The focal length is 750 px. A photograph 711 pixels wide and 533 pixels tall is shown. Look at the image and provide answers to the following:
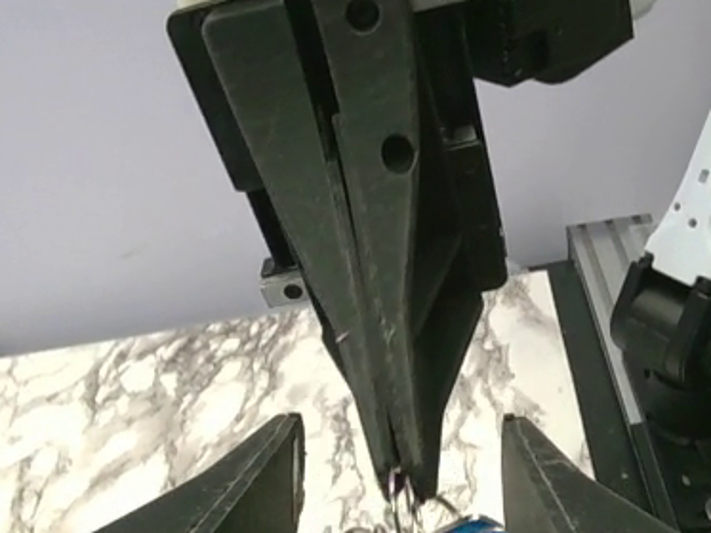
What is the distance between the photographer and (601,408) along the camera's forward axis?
0.598 meters

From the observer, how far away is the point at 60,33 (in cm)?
73.2

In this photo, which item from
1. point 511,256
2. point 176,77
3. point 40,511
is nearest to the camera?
point 40,511

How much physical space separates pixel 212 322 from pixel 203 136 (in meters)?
0.237

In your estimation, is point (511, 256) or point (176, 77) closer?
point (176, 77)

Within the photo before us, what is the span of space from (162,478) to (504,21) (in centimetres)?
51.7

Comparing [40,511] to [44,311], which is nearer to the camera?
[40,511]

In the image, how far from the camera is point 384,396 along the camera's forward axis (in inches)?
6.76

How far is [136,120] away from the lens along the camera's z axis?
77.4 cm

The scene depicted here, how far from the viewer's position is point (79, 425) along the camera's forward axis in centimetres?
74.8

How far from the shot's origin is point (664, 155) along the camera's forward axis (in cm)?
76.0

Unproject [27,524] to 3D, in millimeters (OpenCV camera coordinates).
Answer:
(-281, 223, 651)

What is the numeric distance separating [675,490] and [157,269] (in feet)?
1.977

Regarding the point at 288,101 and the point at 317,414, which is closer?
the point at 288,101

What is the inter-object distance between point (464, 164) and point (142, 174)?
64.6 cm

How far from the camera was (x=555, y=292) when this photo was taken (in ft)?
2.433

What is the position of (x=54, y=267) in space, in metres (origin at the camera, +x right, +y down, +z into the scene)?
(-0.337, 0.003, 0.880)

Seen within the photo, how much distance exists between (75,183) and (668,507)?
0.654m

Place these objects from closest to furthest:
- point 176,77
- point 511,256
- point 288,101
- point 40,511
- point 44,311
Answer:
point 288,101
point 40,511
point 176,77
point 511,256
point 44,311

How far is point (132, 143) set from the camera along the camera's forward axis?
788 mm

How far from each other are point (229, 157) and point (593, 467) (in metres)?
0.441

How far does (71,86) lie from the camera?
2.492 feet

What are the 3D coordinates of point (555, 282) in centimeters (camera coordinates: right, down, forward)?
(20.7, 1.7, 75.7)
